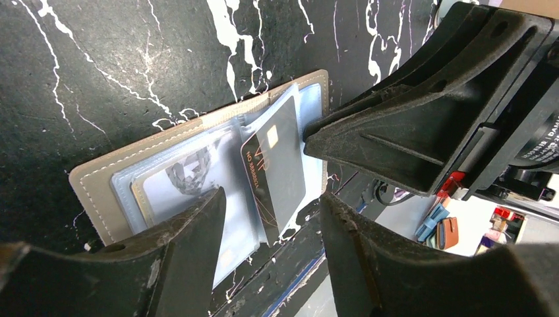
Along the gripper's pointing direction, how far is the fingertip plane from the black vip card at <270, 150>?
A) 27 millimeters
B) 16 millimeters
A) 27 millimeters
